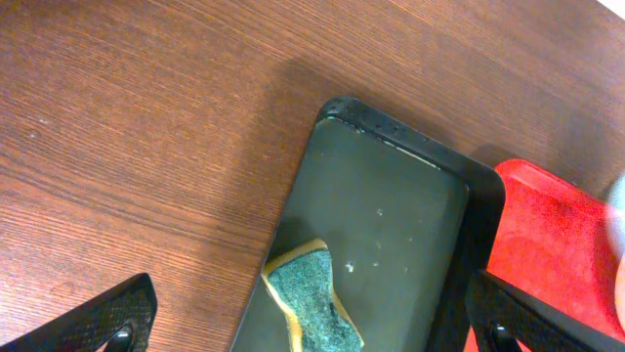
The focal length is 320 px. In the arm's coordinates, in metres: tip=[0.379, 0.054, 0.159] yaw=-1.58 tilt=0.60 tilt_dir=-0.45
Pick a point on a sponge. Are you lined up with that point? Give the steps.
Sponge: pixel (296, 275)
Where the gripper would land if lowered straight down: (254, 234)
Error right in the image ~ 0.028 m
Error up in the image ~ -0.028 m
Image right, in the arm's axes = (cos(yaw), sin(yaw)) = (cos(-1.58), sin(-1.58)) = (-0.009, -1.000)
Image up, in the arm's axes = (-sin(yaw), cos(yaw)) = (1.000, -0.009)
Move = error right * image right + error up * image up = 0.028 * (-0.009, -1.000) + (-0.028) * (1.000, -0.009) = (-0.028, -0.028) m
New position = tip + move = (0.379, 0.054) + (-0.028, -0.028) = (0.351, 0.026) m
Length of the move = sqrt((-0.028)**2 + (-0.028)**2) = 0.040 m
Lined up (within 0.02 m)? 0.040 >= 0.02, so no
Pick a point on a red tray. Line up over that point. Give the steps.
Red tray: pixel (552, 257)
Where the gripper would land if lowered straight down: (254, 234)
Error right in the image ~ 0.325 m
Error up in the image ~ -0.033 m
Image right, in the arm's axes = (cos(yaw), sin(yaw)) = (cos(-1.58), sin(-1.58)) = (-0.009, -1.000)
Image up, in the arm's axes = (-sin(yaw), cos(yaw)) = (1.000, -0.009)
Move = error right * image right + error up * image up = 0.325 * (-0.009, -1.000) + (-0.033) * (1.000, -0.009) = (-0.036, -0.325) m
New position = tip + move = (0.379, 0.054) + (-0.036, -0.325) = (0.343, -0.271) m
Length of the move = sqrt((-0.036)**2 + (-0.325)**2) = 0.327 m
Lined up before the move (within 0.02 m)? 0.327 >= 0.02, so no
